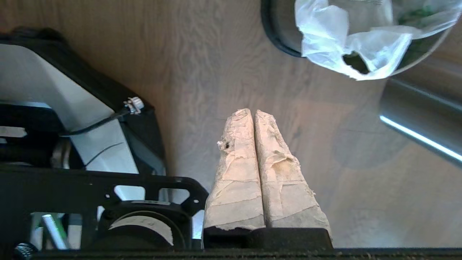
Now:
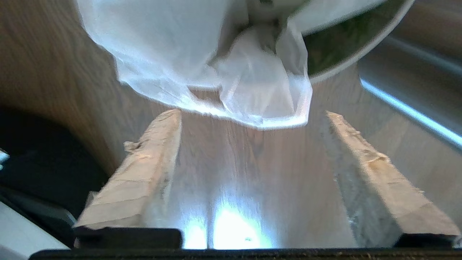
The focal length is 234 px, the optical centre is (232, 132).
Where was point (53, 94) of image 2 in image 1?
[149, 80]
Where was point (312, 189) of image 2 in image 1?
[327, 205]
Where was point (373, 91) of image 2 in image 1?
[391, 122]
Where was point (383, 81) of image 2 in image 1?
[400, 114]
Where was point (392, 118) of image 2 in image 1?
[401, 151]
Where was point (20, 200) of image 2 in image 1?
[135, 143]
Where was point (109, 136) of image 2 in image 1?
[176, 123]
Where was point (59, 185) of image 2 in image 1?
[152, 143]
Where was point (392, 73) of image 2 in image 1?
[408, 107]
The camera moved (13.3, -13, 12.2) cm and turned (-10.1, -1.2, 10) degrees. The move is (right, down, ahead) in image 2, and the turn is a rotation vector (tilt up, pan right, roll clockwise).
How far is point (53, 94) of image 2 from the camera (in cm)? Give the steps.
Match in image 1: (149, 80)
Lens distortion: small
Without the rotation = (149, 80) rotated by (10.1, 1.2, -10) degrees = (139, 51)
Disparity in x = 139 - 53 = 86 px
Pixels from centre = 139 - 232 = -93 px
Depth = (focal length * move right - pixels from centre * move ahead) / disparity = (234 * 13.3 - (-93) * 12.2) / 86 = (3112.2 - (-1134.6)) / 86 = 4246.8 / 86 = 49.4 cm
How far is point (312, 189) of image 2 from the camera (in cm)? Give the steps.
Match in image 1: (327, 205)
Lens distortion: small
Without the rotation = (327, 205) rotated by (10.1, 1.2, -10) degrees = (337, 145)
Disparity in y = 145 - 189 = -44 px
Pixels from centre = 145 - 132 = 13 px
Depth = (focal length * move down - pixels from centre * move ahead) / disparity = (234 * (-13) - 13 * 12.2) / (-44) = (-3042 - 158.6) / (-44) = -3200.6 / (-44) = 72.7 cm
